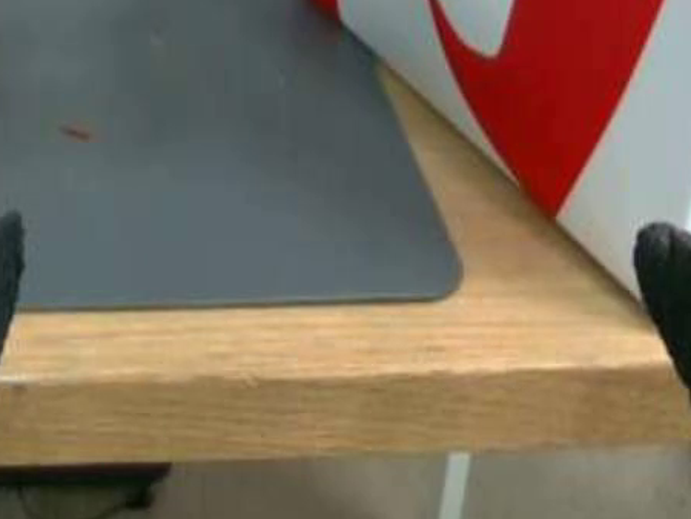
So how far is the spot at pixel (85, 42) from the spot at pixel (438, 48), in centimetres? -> 18.9 centimetres
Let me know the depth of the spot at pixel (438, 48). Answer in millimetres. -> 303 millimetres
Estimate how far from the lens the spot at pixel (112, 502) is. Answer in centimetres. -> 122.1 centimetres
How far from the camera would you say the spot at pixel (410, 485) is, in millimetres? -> 1325 millimetres
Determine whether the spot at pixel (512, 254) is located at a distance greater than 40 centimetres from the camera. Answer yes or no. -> no
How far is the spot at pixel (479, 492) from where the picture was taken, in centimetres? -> 133.2 centimetres
